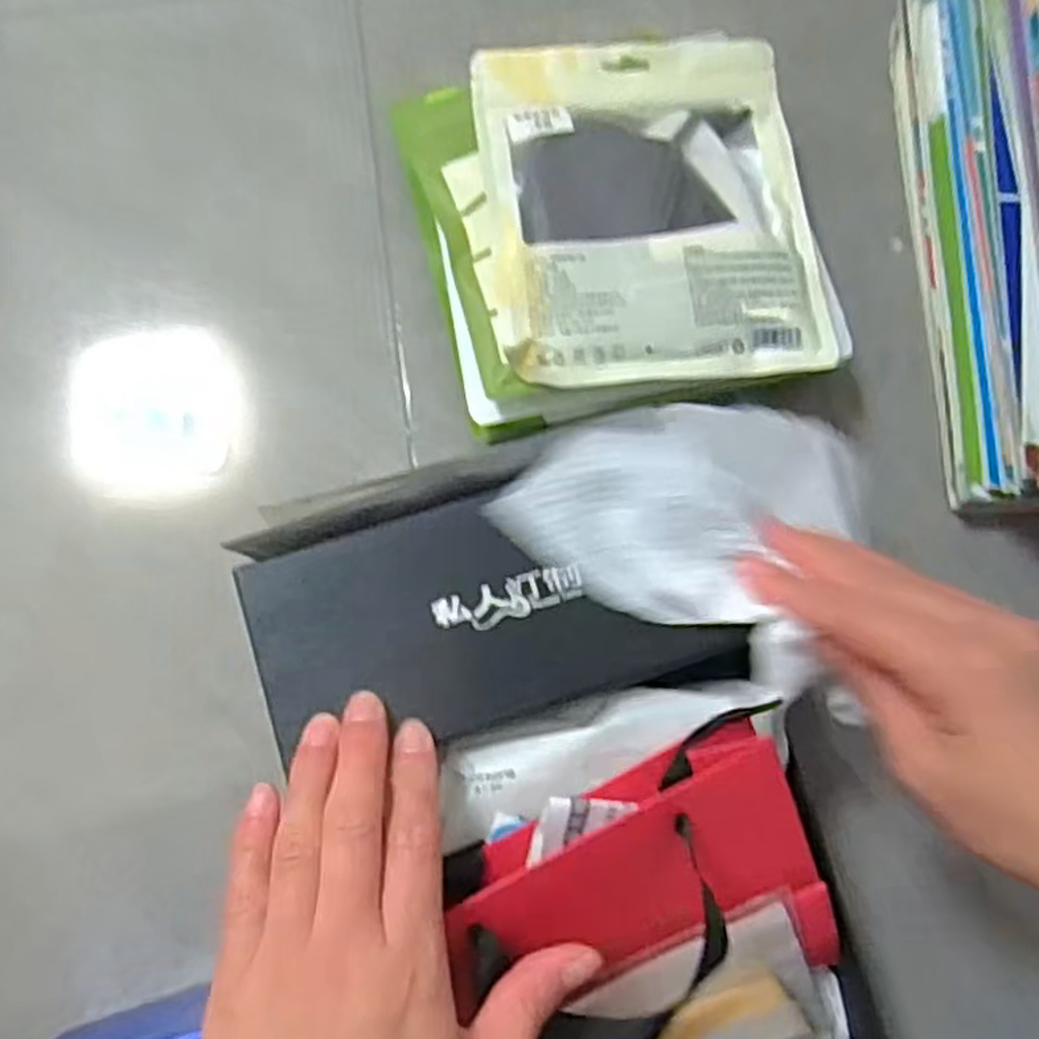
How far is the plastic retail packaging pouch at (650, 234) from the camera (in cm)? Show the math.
Opposite edges: (489, 212), (807, 212)
Physical size ≈ 15.3 cm
Apparent size = 807 - 489 = 318 px
Focal length ≈ 870 px
Distance from the camera = focal length × physical size / apparent size = 870 × 15.3 / 318 = 41.9 cm
